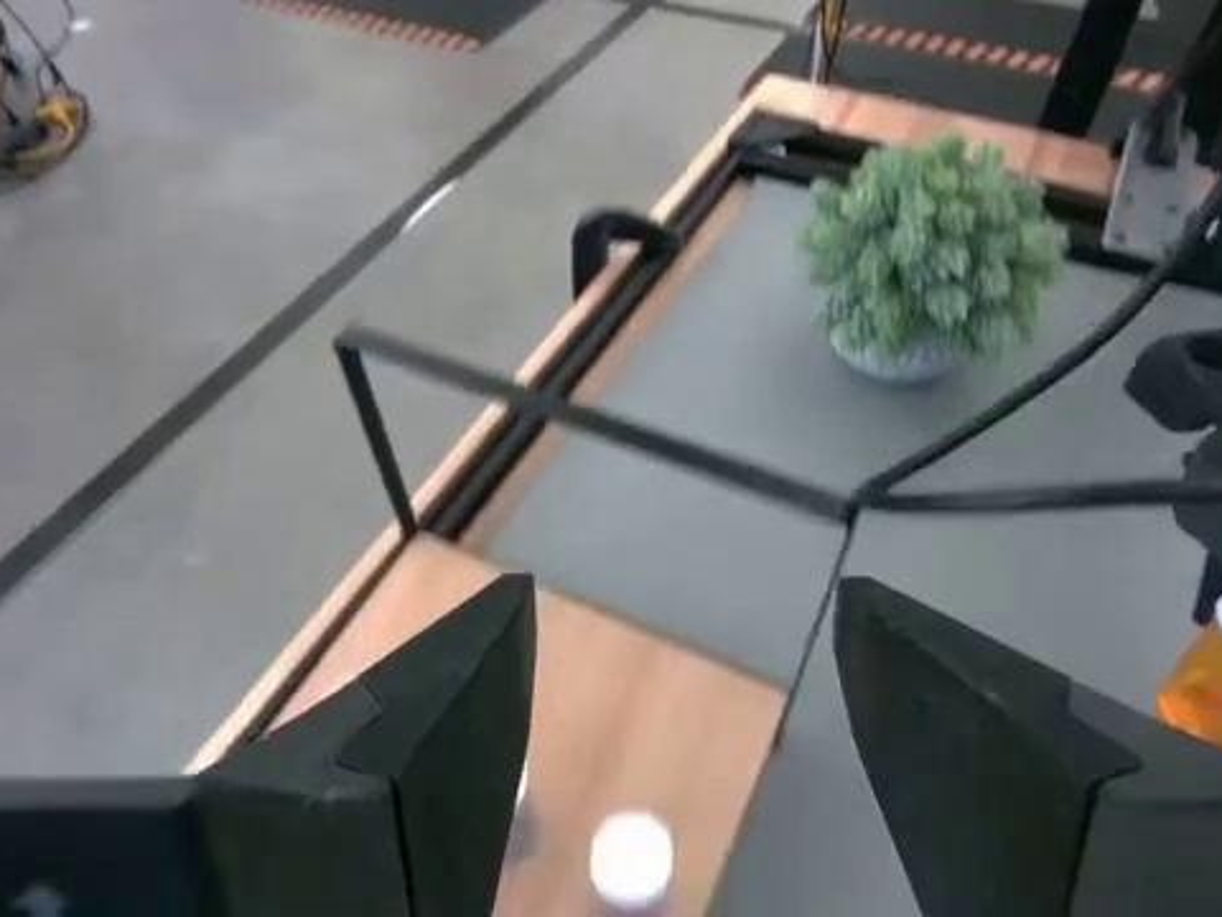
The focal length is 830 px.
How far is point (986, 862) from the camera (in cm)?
7.1
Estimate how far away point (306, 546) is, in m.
1.468
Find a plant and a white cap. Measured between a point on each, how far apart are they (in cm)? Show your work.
Plant: at (930, 240), depth: about 43.5 cm
White cap: at (632, 852), depth: about 30.2 cm
Offset across the image: about 30.7 cm
Depth offset = 43.5 - 30.2 = 13.3 cm
Distance = sqrt(offset across the image^2 + depth offset^2) = sqrt(30.7^2 + 13.3^2) = 33.5 cm
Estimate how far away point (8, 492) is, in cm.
156.7
